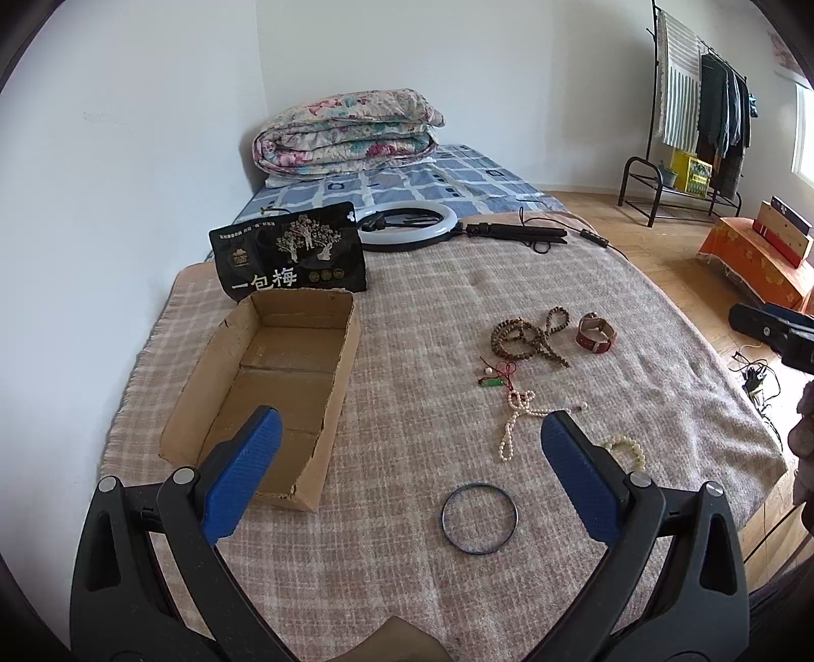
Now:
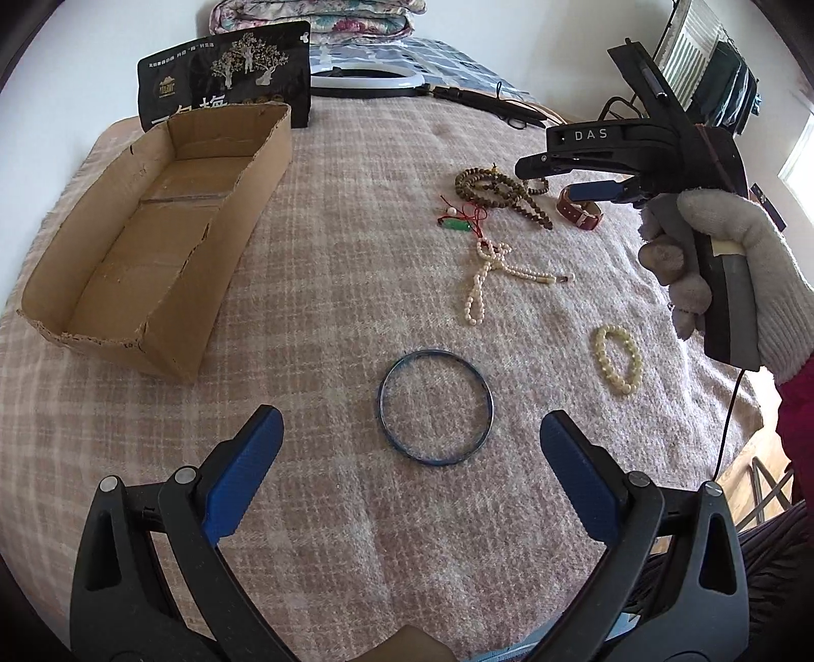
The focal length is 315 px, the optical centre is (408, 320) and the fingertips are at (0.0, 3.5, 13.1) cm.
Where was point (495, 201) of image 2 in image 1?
[522, 354]
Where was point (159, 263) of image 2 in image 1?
[283, 426]
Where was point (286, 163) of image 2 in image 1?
[358, 338]
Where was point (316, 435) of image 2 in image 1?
[402, 540]
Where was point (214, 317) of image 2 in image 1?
[327, 467]
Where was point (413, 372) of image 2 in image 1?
[464, 498]
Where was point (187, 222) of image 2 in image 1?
[293, 392]
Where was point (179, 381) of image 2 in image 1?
[306, 511]
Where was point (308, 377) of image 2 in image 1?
[395, 506]
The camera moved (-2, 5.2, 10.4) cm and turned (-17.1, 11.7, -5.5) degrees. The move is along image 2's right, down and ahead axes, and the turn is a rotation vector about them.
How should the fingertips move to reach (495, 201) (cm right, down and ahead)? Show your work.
Same point in image 1: (522, 354)
Lens distortion: too large to triangulate
Depth ≈ 27.2 cm
Right of the camera ≈ 8.1 cm
Down from the camera ≈ -11.1 cm
From the fingertips = (right, down, depth) − fingertips = (8.1, -11.1, 27.2) − (0.0, 3.5, 13.1) = (8.1, -14.6, 14.1) cm
Between the fingers? no
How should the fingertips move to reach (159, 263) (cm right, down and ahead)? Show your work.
Same point in image 1: (283, 426)
Lens distortion: too large to triangulate
Depth ≈ 18.7 cm
Right of the camera ≈ -19.6 cm
Down from the camera ≈ -4.5 cm
From the fingertips = (right, down, depth) − fingertips = (-19.6, -4.5, 18.7) − (0.0, 3.5, 13.1) = (-19.6, -8.0, 5.6) cm
Between the fingers? no
